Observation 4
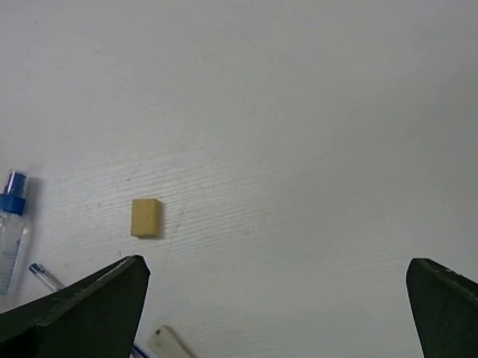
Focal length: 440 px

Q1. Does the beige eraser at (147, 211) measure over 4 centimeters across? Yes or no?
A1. no

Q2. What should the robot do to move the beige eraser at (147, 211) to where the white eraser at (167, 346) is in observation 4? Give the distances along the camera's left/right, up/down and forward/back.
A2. right: 2.4 centimeters, down: 10.8 centimeters, back: 2.7 centimeters

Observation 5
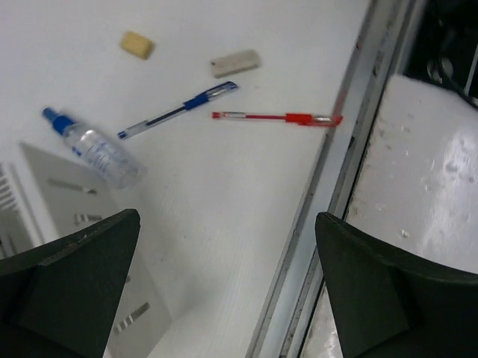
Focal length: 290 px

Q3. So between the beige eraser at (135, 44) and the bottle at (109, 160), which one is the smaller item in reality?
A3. the beige eraser

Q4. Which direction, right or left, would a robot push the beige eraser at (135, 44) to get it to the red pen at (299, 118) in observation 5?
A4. right

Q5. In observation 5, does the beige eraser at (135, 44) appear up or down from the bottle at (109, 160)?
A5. up

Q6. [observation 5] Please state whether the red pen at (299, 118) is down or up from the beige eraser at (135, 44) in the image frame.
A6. down

